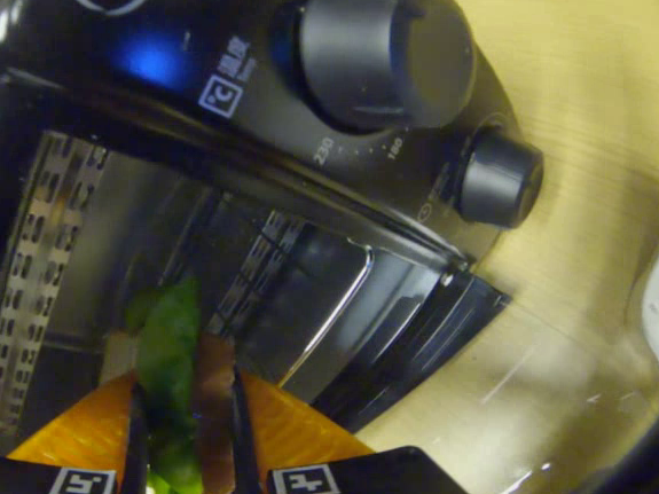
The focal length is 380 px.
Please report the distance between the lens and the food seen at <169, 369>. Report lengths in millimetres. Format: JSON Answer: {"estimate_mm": 110}
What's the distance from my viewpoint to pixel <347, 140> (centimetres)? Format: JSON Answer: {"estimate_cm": 7.7}
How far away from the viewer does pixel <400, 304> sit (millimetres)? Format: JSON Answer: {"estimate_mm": 152}
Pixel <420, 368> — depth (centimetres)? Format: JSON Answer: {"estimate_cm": 15.3}
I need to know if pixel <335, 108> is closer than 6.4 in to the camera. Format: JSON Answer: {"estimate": true}
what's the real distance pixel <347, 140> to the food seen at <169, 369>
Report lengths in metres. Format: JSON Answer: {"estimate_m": 0.097}
